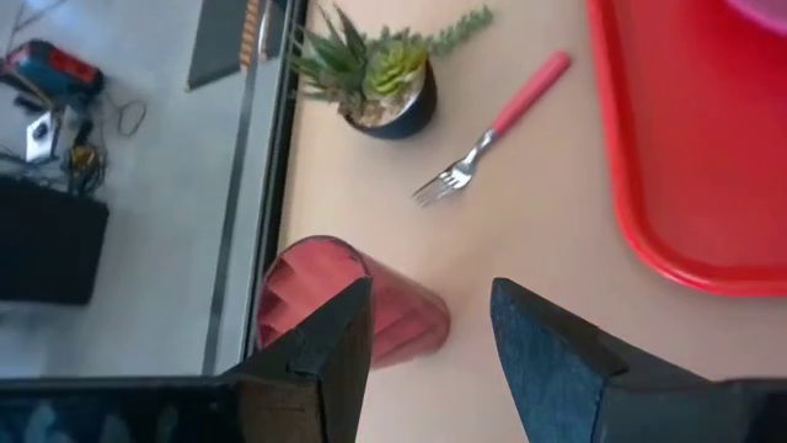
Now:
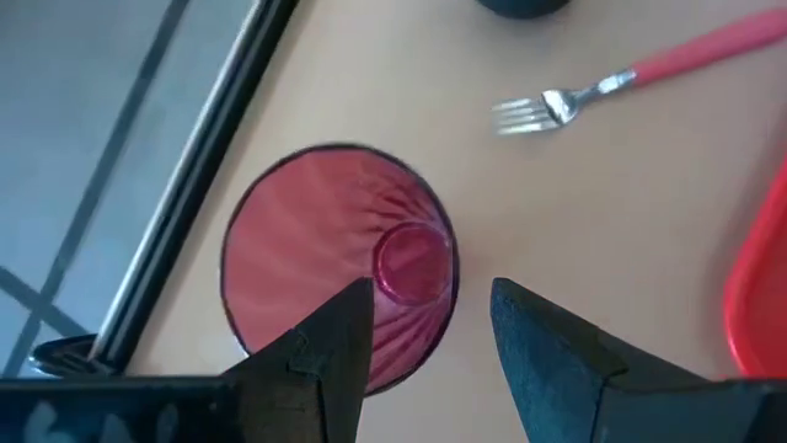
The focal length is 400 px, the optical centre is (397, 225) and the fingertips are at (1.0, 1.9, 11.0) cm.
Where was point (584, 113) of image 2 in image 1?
[477, 170]
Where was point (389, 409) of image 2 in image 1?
out of view
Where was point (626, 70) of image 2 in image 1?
[487, 130]
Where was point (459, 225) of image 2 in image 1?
[431, 283]
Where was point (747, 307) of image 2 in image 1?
[644, 233]
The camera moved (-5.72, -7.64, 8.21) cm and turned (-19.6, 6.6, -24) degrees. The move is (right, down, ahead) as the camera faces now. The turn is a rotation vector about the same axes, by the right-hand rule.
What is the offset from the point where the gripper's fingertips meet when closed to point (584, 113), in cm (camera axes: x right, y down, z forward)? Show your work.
In image 1: (477, 170)
Lens distortion: small
With the camera's turn undone = (477, 170) rotated by (19.6, -6.6, 24) degrees = (483, 57)
Shift in x = 483 - 584 = -101 px
Pixels from centre = 483 - 397 = 86 px
Depth = (focal length × move right - pixels from centre × move ahead) / shift = (400 × (-5.72) - 86 × 8.21) / (-101) = (-2288 - 706.06) / (-101) = -2994.06 / (-101) = 29.6 cm
Right of the camera ≈ 14.1 cm
Down from the camera ≈ -8.4 cm
From the fingertips = (right, down, depth) - fingertips = (14.1, -8.4, 29.6) - (1.0, 1.9, 11.0) = (13.1, -10.3, 18.6) cm
Would closing now pinch that exact spot? no
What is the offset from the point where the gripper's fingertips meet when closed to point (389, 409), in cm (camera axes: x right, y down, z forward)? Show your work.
In image 1: out of view, so can't triangulate
Depth ≈ 32.5 cm
Right of the camera = (x - centre x) × depth / focal length = (389 - 397) × 32.5 / 400 = -0.7 cm
Down from the camera = (y - centre y) × depth / focal length = (409 - 225) × 32.5 / 400 = 14.9 cm
From the fingertips = (right, down, depth) - fingertips = (-0.7, 14.9, 32.5) - (1.0, 1.9, 11.0) = (-1.7, 13.0, 21.5) cm
Would closing now pinch that exact spot? no
